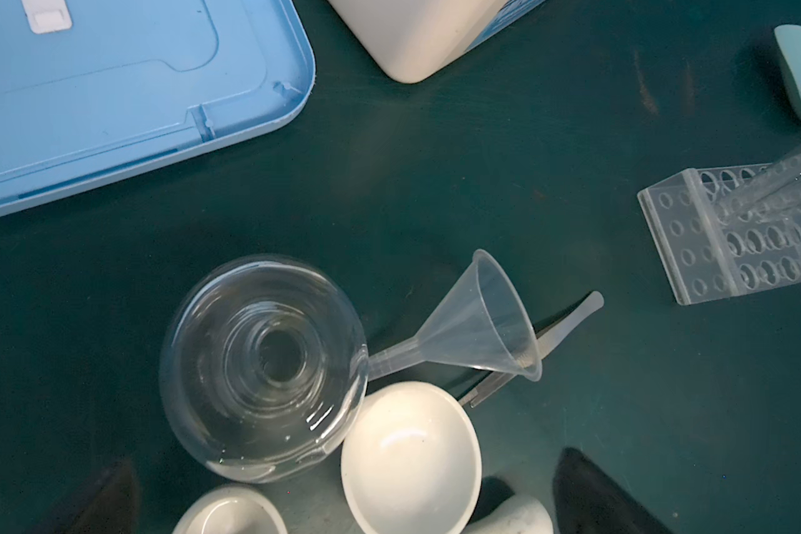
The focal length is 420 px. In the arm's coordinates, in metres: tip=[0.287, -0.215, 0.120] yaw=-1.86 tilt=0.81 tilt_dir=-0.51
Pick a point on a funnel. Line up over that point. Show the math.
Funnel: pixel (477, 331)
Where the gripper would land: (301, 430)
Offset right in the image ≈ 0.080 m
Offset up in the image ≈ 0.033 m
Image right, in the arm's axes = (cos(yaw), sin(yaw)) = (cos(-1.86), sin(-1.86)) = (-0.285, -0.958)
Image up, in the arm's axes = (-sin(yaw), cos(yaw)) = (0.958, -0.285)
Move = offset right · image right + offset up · image up = 0.080 · (-0.285, -0.958) + 0.033 · (0.958, -0.285) = (0.009, -0.086) m
Goal = tip + move = (0.287, -0.215) + (0.009, -0.086) = (0.296, -0.301) m
Distance to move = √(0.009² + (-0.086)²) = 0.086 m
Lined up to begin with (within 0.02 m)? 0.086 ≥ 0.02, so no
